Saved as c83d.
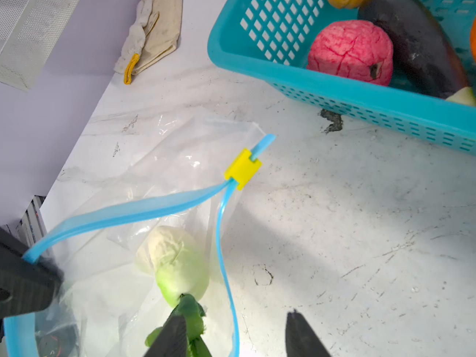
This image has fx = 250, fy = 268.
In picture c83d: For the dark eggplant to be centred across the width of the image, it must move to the left.
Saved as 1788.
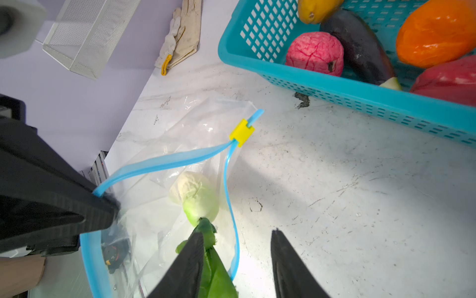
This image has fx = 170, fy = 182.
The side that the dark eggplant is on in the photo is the right.
